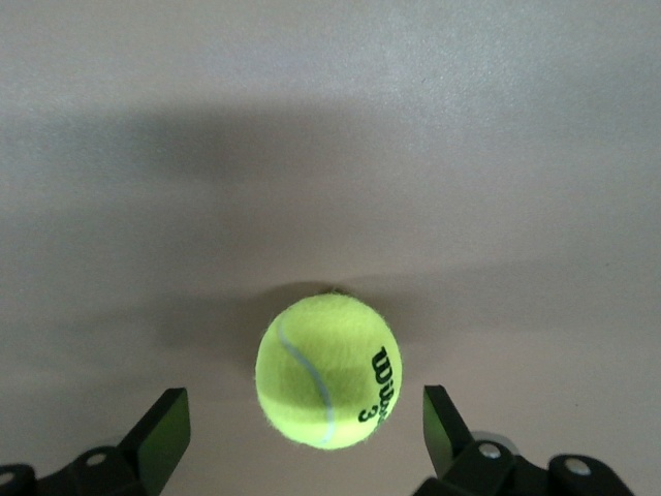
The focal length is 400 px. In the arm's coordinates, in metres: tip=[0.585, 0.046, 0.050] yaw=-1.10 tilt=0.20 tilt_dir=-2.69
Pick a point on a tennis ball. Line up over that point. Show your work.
Tennis ball: at (328, 361)
Spot straight below the gripper: (306, 395)
Error right in the picture ≈ 0.010 m
Error up in the picture ≈ 0.017 m
Picture right, in the arm's axes = (cos(yaw), sin(yaw)) = (cos(-1.10), sin(-1.10)) = (0.454, -0.891)
Picture up, in the arm's axes = (-sin(yaw), cos(yaw)) = (0.891, 0.454)
Move = error right · picture right + error up · picture up = 0.010 · (0.454, -0.891) + 0.017 · (0.891, 0.454) = (0.020, -0.001) m
Goal = tip + move = (0.585, 0.046) + (0.020, -0.001) = (0.605, 0.045) m
Distance to move = √(0.020² + (-0.001)²) = 0.02002 m
Lined up to begin with (within 0.02 m)? 0.02002 ≥ 0.02, so no
